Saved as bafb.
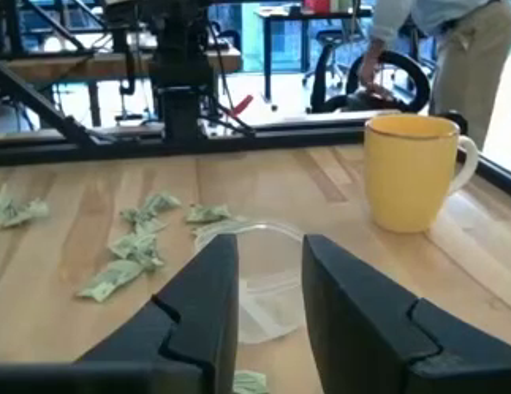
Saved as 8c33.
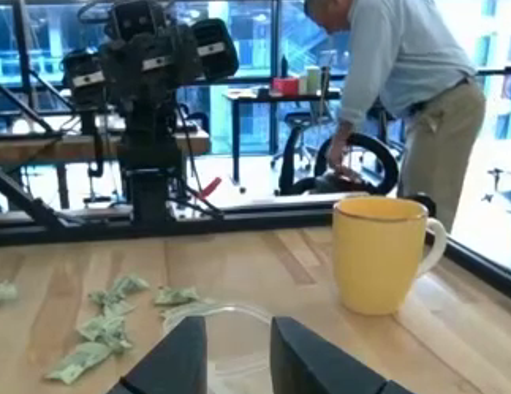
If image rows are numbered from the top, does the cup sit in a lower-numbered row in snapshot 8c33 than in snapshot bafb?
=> No
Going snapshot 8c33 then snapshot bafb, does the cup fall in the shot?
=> No
